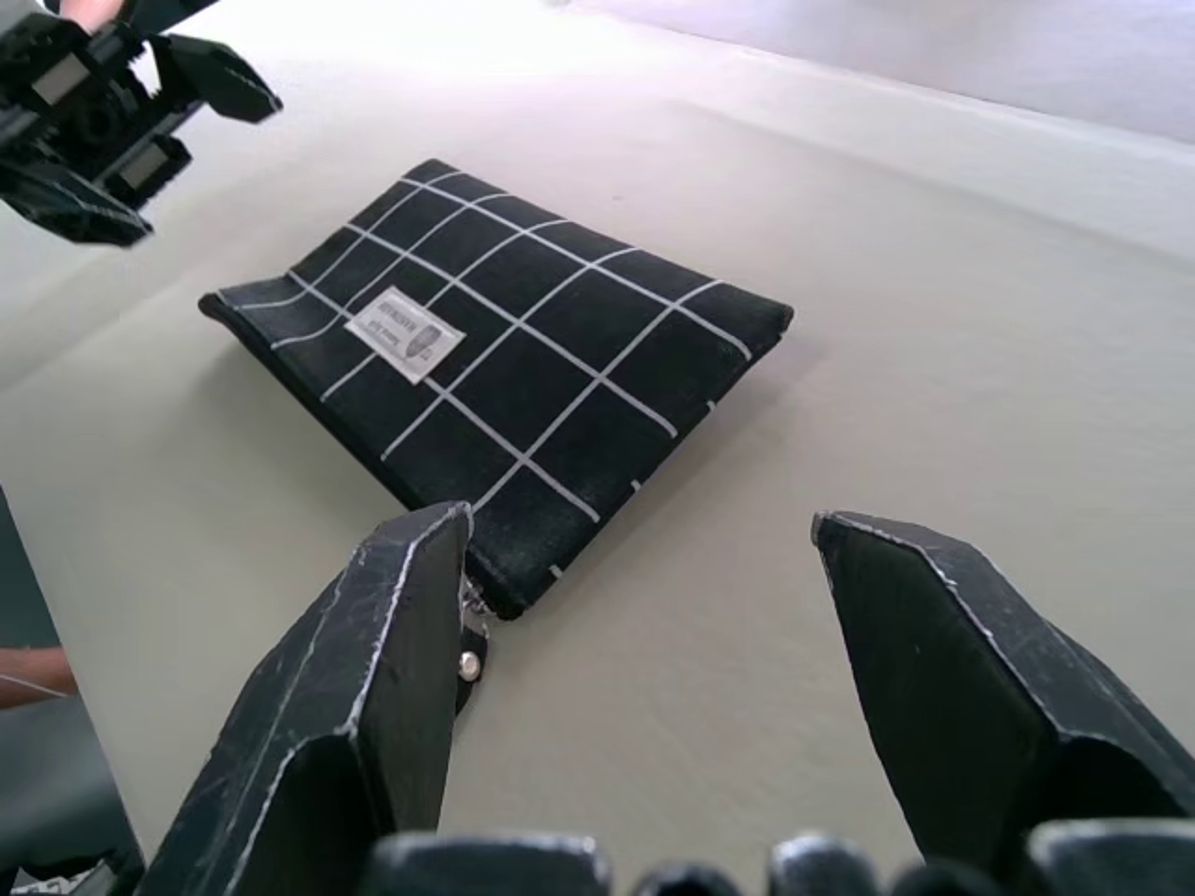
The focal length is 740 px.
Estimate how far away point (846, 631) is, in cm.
9.5
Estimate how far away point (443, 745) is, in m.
0.078
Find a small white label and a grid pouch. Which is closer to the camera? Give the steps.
Small white label: pixel (393, 325), depth ≈ 28.0 cm
Grid pouch: pixel (508, 363), depth ≈ 25.3 cm
Depths: 25.3 < 28.0
Closer to the camera: grid pouch
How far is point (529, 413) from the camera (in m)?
0.238
